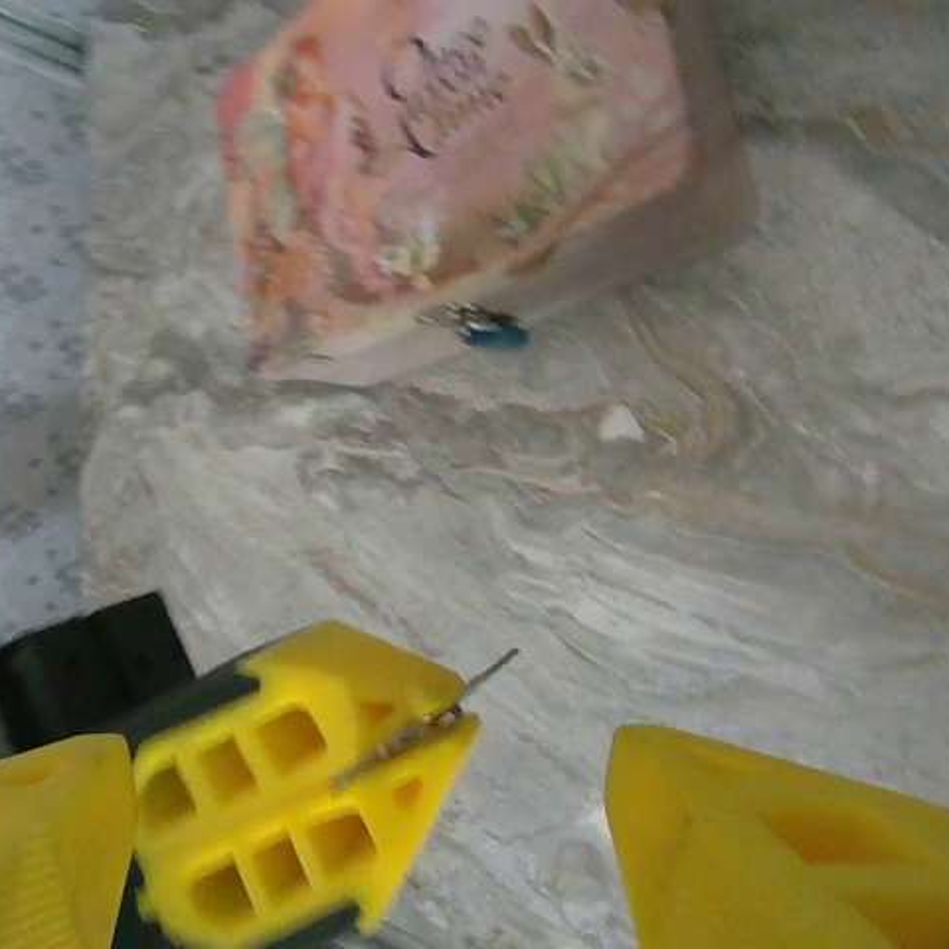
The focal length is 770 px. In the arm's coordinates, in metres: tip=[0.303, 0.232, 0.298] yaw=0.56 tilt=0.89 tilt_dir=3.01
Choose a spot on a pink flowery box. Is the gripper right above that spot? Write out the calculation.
Pink flowery box: at (435, 157)
Spot straight below the gripper: (869, 596)
Gap right in the picture ~ -0.134 m
Gap up in the picture ~ 0.193 m
Picture right, in the arm's axes = (cos(yaw), sin(yaw)) = (cos(0.56), sin(0.56)) = (0.847, 0.531)
Picture up, in the arm's axes = (-sin(yaw), cos(yaw)) = (-0.531, 0.847)
Move = gap right * picture right + gap up * picture up = -0.134 * (0.847, 0.531) + 0.193 * (-0.531, 0.847) = (-0.216, 0.092) m
Goal = tip + move = (0.303, 0.232) + (-0.216, 0.092) = (0.087, 0.324) m
Length of the move = sqrt((-0.216)**2 + 0.092**2) = 0.235 m
Lined up (within 0.02 m)? 0.235 >= 0.02, so no
